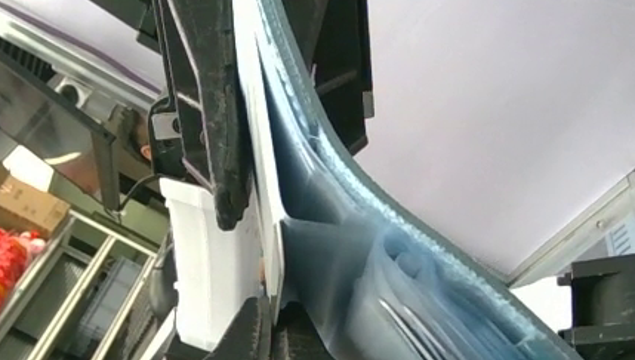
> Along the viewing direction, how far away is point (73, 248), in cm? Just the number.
432.4
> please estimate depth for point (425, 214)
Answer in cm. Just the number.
78.2
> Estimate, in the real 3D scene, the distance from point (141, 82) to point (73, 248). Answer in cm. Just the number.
393.7
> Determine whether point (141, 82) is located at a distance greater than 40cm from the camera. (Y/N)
Y.
